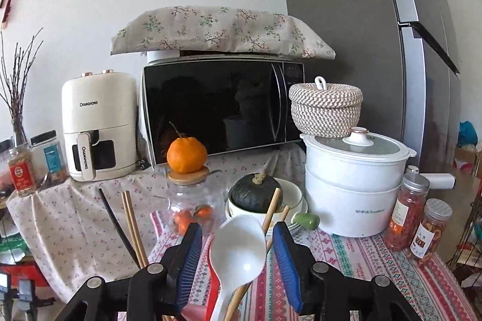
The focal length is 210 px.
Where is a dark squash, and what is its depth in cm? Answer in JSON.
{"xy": [251, 193], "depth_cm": 38.4}
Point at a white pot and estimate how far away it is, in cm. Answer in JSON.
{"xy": [366, 162], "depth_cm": 29.5}
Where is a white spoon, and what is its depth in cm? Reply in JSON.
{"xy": [237, 249], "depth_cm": 11.9}
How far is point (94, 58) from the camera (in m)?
0.560
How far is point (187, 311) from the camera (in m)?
0.171
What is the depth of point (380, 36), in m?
0.419
